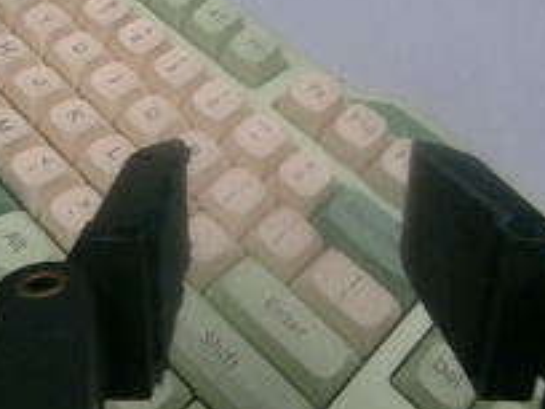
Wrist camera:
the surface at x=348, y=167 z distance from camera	18.6 centimeters
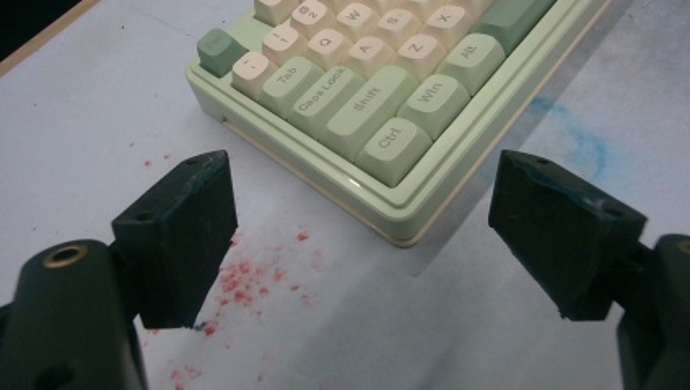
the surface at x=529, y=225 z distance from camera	8.8 centimeters
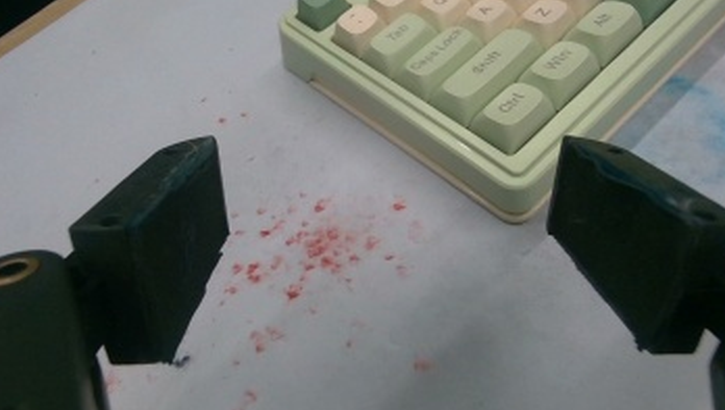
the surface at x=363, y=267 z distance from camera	16.2 centimeters
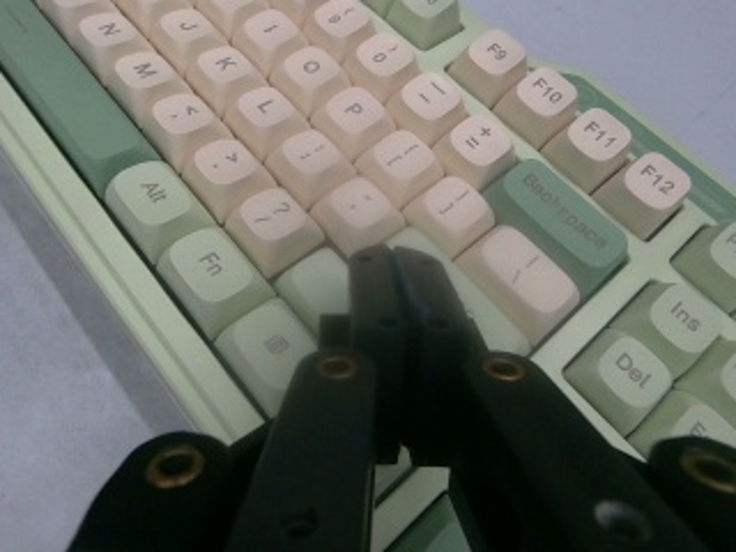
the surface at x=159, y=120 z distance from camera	12.3 centimeters
